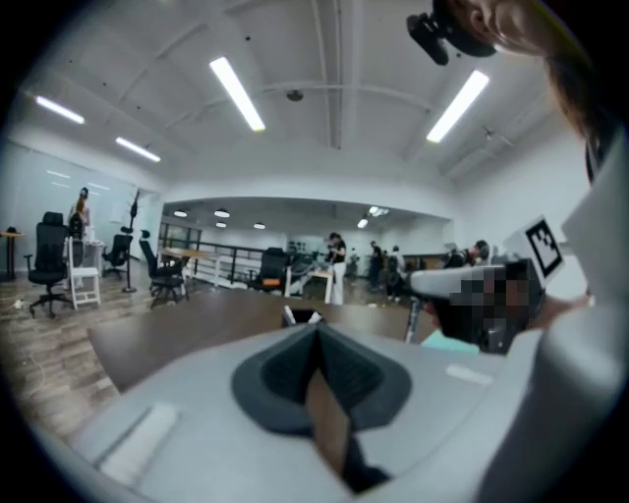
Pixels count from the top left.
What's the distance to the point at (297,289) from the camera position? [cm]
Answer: 345.0
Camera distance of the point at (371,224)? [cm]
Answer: 457.1
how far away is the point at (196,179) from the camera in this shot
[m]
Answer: 3.103
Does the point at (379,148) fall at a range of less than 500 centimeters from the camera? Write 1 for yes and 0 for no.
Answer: 1
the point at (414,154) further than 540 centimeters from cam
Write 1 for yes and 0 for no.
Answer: 0
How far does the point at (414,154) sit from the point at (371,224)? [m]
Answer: 2.579
